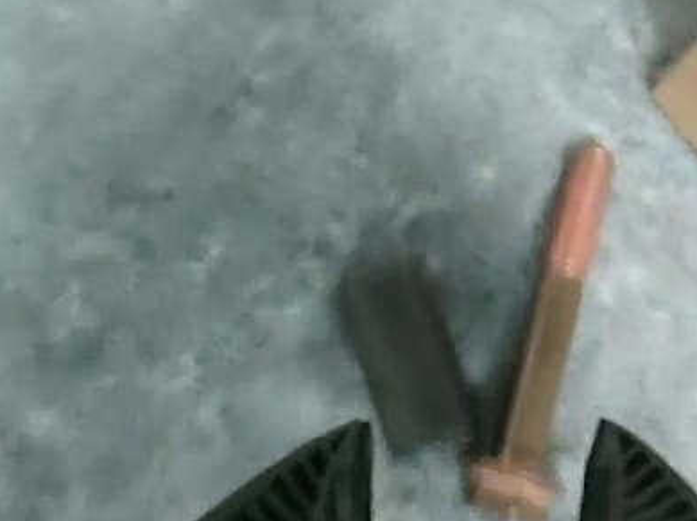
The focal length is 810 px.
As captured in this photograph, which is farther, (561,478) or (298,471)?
(561,478)

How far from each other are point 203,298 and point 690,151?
0.11 metres

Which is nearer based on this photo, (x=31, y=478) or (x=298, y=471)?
(x=298, y=471)

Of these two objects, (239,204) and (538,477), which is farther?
(239,204)

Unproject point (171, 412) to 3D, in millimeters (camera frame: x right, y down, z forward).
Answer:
(-33, 28, 154)

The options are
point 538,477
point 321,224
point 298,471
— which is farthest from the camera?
point 321,224

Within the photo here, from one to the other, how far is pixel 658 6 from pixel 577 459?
0.10m

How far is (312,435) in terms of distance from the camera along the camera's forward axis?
154mm

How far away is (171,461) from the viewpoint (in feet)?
0.50

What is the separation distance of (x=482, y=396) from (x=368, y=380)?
0.081 ft

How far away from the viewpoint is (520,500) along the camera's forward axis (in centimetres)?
14.1

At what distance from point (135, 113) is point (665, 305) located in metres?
0.11

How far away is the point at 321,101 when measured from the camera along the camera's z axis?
16.8 cm

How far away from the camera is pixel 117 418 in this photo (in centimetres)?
15.3

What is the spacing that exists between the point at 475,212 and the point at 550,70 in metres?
0.04

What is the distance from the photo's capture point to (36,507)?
0.491ft

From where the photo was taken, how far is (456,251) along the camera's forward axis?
16.2 cm

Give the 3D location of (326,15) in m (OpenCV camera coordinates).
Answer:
(-0.004, -0.051, 0.172)

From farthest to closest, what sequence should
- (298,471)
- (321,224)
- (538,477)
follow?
(321,224) > (538,477) > (298,471)

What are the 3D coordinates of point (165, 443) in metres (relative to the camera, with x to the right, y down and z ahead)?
(-0.034, 0.034, 0.153)

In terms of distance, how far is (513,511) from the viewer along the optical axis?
0.14 m

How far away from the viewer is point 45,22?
0.553 feet

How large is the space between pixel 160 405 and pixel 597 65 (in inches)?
4.48
